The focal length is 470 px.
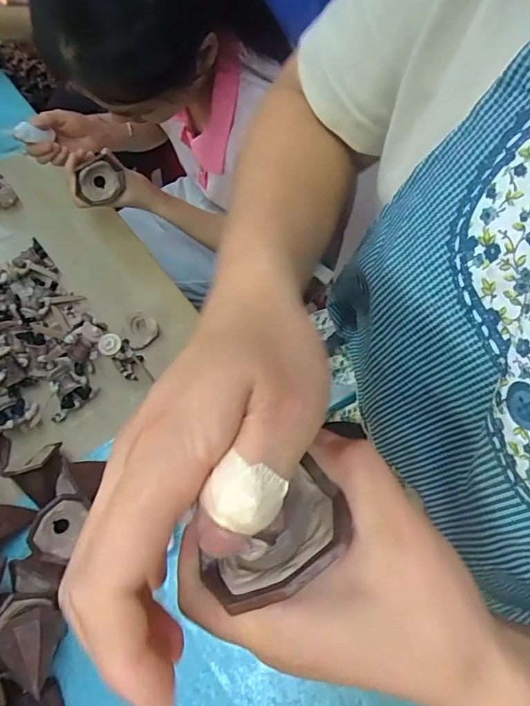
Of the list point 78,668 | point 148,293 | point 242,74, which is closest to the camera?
point 78,668

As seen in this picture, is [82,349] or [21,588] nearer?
[21,588]

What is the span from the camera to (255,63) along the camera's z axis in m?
0.54

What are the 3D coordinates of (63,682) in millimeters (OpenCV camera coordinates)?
(-190, 310, 449)

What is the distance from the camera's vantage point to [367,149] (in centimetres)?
28.6

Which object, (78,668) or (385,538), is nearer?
(385,538)

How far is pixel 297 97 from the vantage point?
0.986ft

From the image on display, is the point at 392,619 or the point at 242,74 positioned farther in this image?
the point at 242,74

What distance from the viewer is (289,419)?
0.14 meters

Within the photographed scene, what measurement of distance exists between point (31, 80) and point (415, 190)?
149.0cm

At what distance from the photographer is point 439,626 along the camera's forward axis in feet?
0.54

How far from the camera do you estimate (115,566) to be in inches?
4.99

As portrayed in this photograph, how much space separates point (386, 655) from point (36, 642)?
391mm

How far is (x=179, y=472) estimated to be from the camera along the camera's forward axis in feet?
0.44

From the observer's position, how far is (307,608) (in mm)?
167

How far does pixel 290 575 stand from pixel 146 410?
0.251 feet

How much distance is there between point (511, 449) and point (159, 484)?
4.94 inches

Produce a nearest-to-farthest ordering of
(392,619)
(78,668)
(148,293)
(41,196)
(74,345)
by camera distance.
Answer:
(392,619), (78,668), (74,345), (148,293), (41,196)

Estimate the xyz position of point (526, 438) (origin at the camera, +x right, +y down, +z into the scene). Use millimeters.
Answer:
(91, 30, 165)

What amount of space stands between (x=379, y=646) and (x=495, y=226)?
15.8 centimetres

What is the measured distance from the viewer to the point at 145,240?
87.7 cm

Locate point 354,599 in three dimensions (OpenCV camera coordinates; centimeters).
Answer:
(3.1, 8.5, 16.6)
